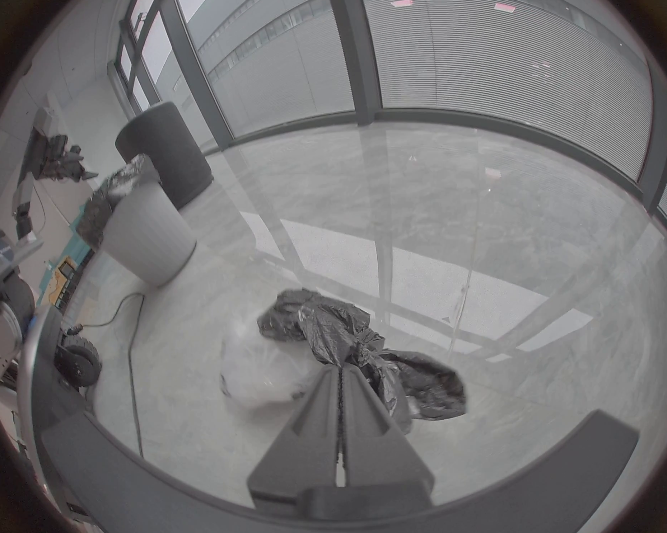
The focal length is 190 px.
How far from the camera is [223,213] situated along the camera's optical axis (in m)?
0.497

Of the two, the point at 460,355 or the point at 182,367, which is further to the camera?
the point at 182,367

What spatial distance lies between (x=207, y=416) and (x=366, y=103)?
1.109 m

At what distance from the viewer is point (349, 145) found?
58.9cm

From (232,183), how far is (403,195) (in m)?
0.656

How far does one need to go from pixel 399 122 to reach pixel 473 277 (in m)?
0.859

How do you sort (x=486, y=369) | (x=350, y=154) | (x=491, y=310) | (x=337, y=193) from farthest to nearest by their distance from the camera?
(x=350, y=154) > (x=337, y=193) > (x=491, y=310) > (x=486, y=369)

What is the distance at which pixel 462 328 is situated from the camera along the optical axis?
0.174m

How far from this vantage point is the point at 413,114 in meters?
0.659

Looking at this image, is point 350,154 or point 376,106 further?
point 376,106

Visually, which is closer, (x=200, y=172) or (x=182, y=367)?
(x=182, y=367)

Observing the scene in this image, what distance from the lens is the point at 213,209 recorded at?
54.1 cm

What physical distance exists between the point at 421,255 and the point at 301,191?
13.03 inches

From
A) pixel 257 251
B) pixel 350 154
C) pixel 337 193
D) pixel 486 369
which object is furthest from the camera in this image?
pixel 350 154

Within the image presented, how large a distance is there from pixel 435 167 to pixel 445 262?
0.301m

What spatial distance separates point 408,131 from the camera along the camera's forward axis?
1.949 ft

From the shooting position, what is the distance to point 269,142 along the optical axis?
38.67 inches

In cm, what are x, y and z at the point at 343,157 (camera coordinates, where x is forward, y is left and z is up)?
(52.7, -3.0, 33.9)

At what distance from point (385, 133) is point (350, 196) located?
1.557 feet

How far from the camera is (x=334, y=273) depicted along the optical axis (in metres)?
0.264

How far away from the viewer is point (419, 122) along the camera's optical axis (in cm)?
67.1

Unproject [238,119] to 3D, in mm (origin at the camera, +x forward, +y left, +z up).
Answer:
(1251, 834, 1269)

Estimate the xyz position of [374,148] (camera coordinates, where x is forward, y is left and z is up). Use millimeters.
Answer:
(529, -130, 380)
